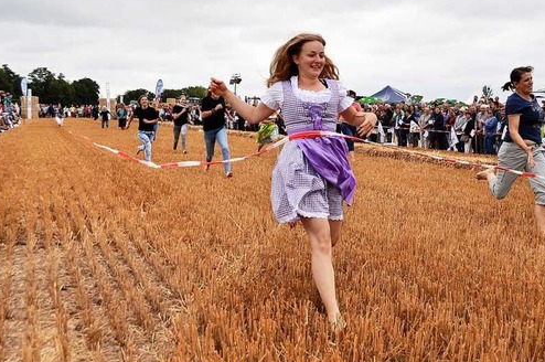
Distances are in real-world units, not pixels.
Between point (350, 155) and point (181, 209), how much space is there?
7336 mm

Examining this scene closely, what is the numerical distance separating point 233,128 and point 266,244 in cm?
3301

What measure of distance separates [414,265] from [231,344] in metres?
2.21

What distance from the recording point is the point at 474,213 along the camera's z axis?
749 centimetres

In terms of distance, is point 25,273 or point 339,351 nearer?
point 339,351

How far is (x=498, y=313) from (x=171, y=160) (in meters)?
12.3

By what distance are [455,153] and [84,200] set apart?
41.5 ft

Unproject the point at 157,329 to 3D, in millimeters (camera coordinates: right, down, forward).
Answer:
(-745, 957, 3405)

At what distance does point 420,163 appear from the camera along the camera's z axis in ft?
51.6

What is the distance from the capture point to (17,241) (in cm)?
557

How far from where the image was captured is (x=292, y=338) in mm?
3087

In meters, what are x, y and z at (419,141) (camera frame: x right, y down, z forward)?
(5.92, -1.58, 21.05)

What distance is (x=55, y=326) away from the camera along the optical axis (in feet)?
11.1

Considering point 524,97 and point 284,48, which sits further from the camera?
point 524,97

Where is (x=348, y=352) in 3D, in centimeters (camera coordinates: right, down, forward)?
(42, 94, 291)

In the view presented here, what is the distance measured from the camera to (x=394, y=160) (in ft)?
54.1

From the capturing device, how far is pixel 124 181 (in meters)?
9.62

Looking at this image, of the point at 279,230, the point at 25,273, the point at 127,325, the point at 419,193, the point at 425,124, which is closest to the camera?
the point at 127,325

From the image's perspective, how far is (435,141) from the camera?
20.2m

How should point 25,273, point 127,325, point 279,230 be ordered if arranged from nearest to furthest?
point 127,325, point 25,273, point 279,230

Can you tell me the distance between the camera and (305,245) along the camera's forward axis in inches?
209

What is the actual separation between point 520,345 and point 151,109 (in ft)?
39.6

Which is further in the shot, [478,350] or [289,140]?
[289,140]
